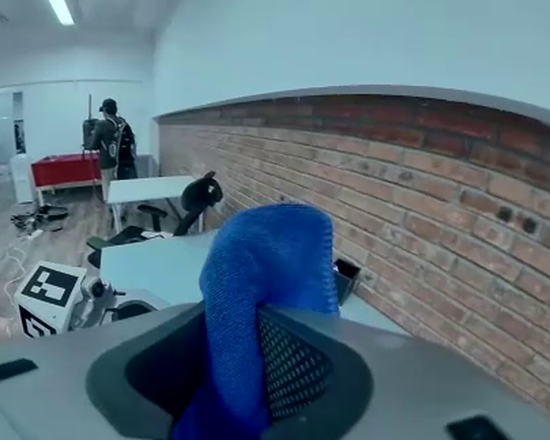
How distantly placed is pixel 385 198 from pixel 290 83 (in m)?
0.517

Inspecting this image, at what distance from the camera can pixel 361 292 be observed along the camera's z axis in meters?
0.757

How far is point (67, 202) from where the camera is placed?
230.7 centimetres

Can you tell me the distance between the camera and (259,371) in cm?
10.2

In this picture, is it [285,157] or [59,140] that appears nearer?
[285,157]

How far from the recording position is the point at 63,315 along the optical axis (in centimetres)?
12.9

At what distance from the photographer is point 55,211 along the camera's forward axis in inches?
75.05

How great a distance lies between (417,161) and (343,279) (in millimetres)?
423

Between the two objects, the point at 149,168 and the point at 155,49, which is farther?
the point at 149,168

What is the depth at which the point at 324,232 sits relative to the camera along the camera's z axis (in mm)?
129

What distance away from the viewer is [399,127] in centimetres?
56.7

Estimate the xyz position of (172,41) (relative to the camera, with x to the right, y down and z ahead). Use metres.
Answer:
(-1.122, -2.127, 1.723)

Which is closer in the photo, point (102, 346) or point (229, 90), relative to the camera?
point (102, 346)

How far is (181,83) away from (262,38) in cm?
128.8

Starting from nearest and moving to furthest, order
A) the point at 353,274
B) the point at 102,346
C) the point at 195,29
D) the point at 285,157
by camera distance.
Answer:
the point at 102,346
the point at 353,274
the point at 285,157
the point at 195,29

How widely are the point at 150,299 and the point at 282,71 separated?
2.766 feet

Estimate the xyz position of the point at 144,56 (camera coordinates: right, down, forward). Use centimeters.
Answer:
(-226.6, -303.6, 262.2)

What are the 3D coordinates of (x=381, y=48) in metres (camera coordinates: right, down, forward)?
(0.301, -0.430, 0.422)

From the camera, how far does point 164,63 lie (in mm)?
2091

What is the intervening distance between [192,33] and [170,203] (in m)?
2.209

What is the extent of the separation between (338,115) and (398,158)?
0.272 m

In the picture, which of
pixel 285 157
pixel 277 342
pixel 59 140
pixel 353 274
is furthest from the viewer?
pixel 59 140

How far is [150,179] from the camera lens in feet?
5.688
